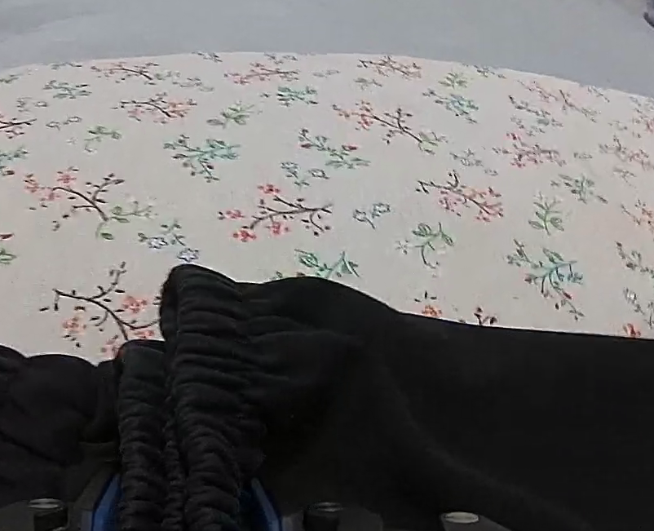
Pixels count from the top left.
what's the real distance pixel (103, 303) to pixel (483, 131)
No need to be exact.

about 28 cm

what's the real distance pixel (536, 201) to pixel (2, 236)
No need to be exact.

about 30 cm

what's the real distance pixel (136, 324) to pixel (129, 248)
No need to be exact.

about 5 cm

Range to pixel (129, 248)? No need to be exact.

about 27 cm

